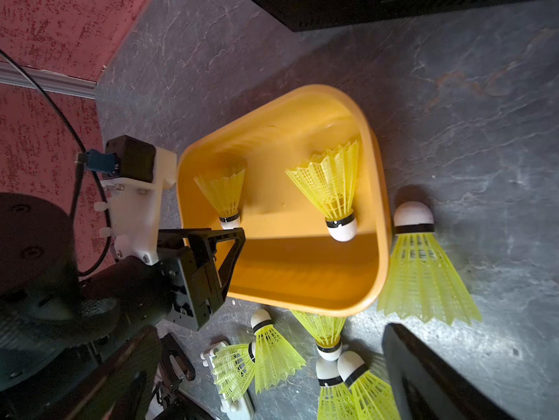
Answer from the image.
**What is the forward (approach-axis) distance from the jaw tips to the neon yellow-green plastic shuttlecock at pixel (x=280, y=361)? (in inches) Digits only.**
3.9

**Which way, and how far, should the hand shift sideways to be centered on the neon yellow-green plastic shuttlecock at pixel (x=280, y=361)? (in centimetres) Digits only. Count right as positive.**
1.0

